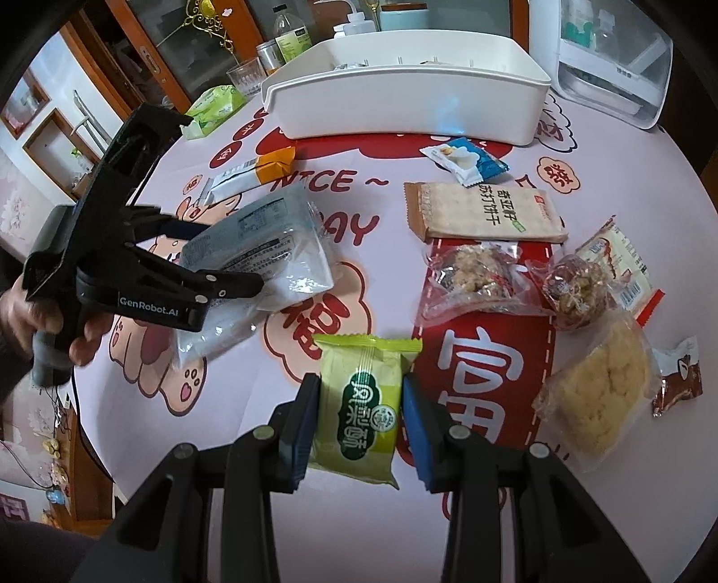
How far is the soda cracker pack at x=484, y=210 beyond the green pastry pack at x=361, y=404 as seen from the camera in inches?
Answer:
2.8 inches.
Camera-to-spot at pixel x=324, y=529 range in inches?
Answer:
5.1 inches.
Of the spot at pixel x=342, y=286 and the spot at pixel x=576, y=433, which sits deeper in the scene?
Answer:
The spot at pixel x=342, y=286.
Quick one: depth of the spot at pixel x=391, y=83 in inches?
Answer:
7.4 inches.
